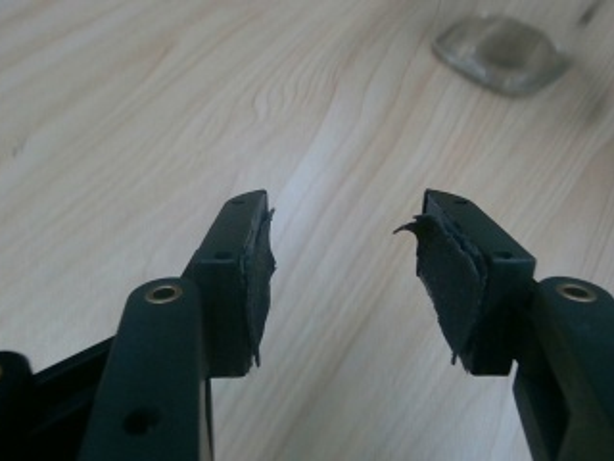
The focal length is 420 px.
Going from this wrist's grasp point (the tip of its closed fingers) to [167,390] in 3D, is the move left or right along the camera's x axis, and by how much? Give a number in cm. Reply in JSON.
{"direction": "left", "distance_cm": 3.1}

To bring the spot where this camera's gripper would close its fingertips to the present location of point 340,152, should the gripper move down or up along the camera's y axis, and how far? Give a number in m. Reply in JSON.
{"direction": "up", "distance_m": 0.040}

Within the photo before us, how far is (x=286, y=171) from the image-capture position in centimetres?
19.6

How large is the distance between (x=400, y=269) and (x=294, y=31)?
0.170 meters

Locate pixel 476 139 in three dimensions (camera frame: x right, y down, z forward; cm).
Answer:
(8.6, -4.6, 20.7)

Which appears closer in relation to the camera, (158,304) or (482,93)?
(158,304)

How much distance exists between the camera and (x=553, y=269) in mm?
168

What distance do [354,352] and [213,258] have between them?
0.291ft

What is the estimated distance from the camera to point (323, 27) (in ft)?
0.849

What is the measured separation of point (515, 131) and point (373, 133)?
7.4cm

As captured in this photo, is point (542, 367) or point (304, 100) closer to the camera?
point (542, 367)

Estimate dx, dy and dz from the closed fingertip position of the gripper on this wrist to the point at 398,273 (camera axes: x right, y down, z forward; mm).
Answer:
(24, 15, 56)

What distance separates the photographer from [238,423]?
0.139 metres

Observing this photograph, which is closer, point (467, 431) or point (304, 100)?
point (467, 431)

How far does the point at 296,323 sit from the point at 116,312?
2.70 inches

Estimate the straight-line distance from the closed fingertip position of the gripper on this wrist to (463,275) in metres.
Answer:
0.034

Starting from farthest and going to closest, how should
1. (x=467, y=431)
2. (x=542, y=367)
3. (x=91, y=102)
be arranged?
(x=91, y=102)
(x=467, y=431)
(x=542, y=367)

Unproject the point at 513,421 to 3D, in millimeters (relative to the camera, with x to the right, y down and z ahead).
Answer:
(70, 64, 138)

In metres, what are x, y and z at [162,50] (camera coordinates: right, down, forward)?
(-0.084, -0.105, 0.244)

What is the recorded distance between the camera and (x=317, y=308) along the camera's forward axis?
0.160 m

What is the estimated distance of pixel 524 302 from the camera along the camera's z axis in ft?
0.252

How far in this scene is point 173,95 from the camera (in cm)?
22.4

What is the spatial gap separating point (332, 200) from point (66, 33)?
20.0 cm

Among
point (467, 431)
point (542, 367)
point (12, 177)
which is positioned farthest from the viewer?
point (12, 177)

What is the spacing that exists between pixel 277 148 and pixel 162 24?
12.8cm

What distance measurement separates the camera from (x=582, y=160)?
0.200 metres

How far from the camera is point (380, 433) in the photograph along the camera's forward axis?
13.7cm
